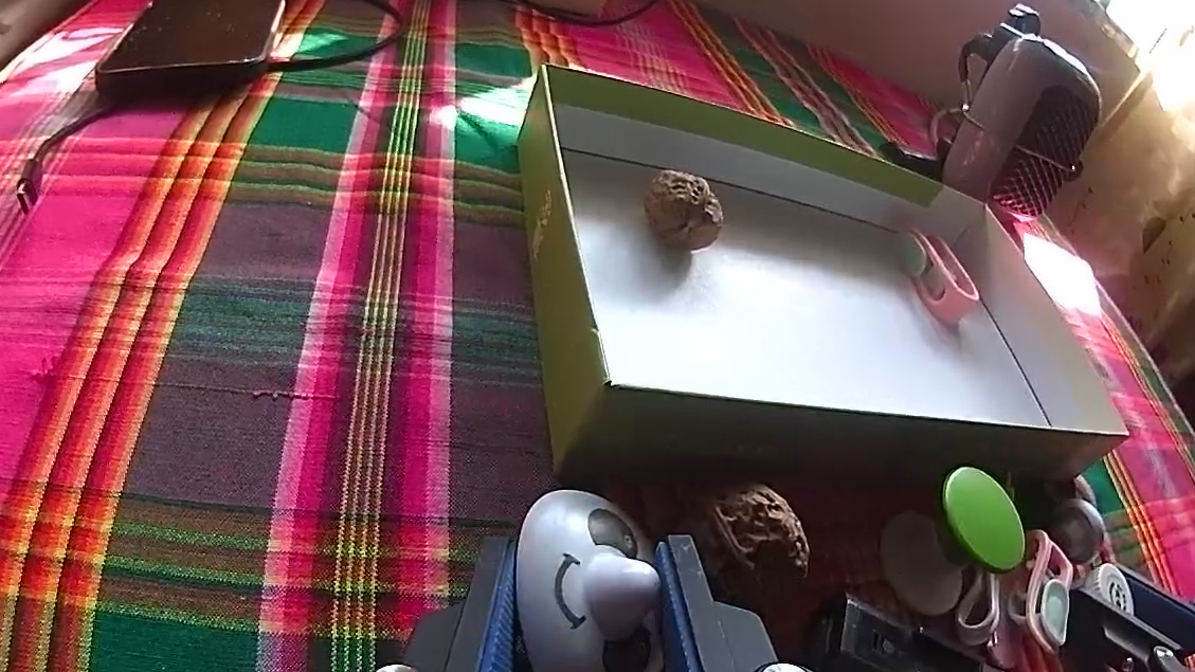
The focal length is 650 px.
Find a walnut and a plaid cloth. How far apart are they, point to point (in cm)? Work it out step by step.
Walnut: at (681, 207), depth: about 20.6 cm
Plaid cloth: at (134, 456), depth: about 12.3 cm
Gap across the image: about 15.3 cm
Depth gap = 20.6 - 12.3 = 8.3 cm
Total distance = sqrt(gap across the image^2 + depth gap^2) = sqrt(15.3^2 + 8.3^2) = 17.4 cm
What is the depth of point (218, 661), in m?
0.105
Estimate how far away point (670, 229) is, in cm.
21.1
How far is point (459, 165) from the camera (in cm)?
21.8
